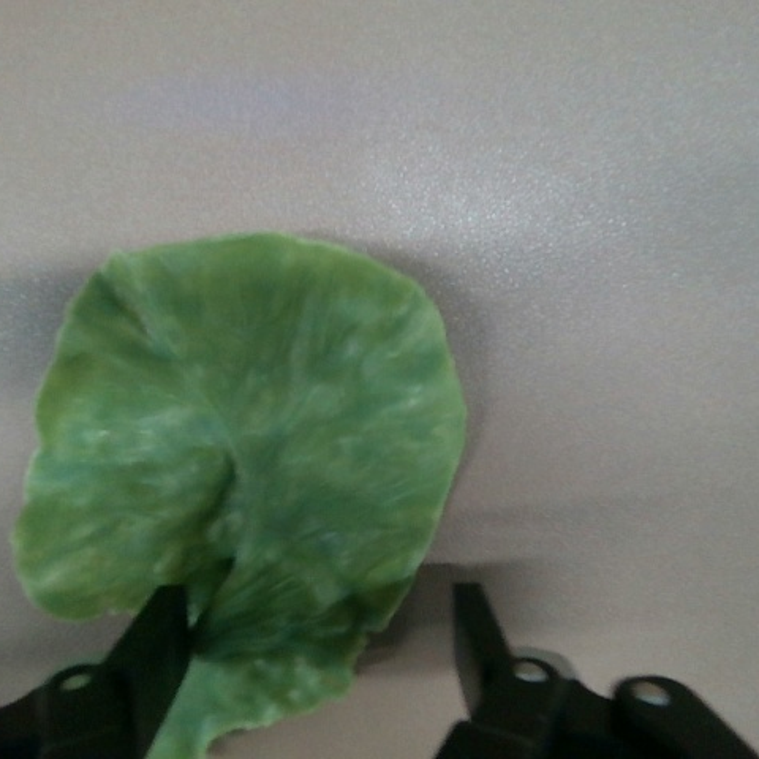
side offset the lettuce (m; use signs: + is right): -0.018
